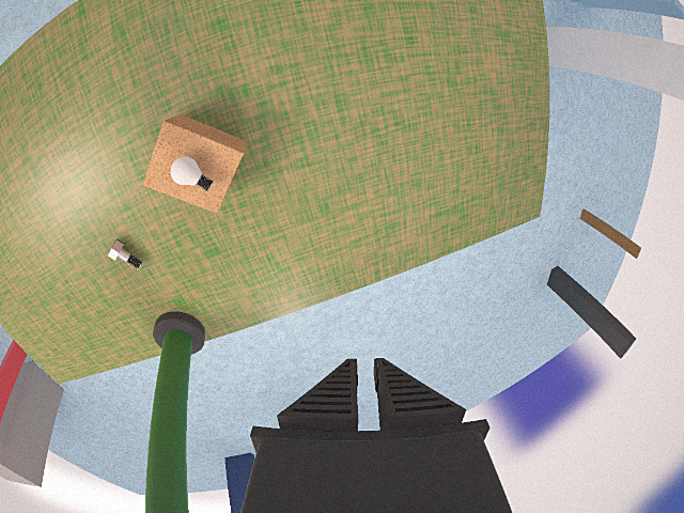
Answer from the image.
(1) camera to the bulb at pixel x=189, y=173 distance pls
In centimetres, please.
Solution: Looks like 23.7 centimetres.
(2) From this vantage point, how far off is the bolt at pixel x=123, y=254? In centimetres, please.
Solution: 32.3 centimetres.
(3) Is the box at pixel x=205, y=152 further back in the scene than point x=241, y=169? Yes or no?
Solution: no
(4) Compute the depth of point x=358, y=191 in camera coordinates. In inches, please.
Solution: About 15.6 inches.
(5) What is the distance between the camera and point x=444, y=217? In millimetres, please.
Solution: Somewhere near 462 millimetres.
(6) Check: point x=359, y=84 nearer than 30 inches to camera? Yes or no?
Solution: yes
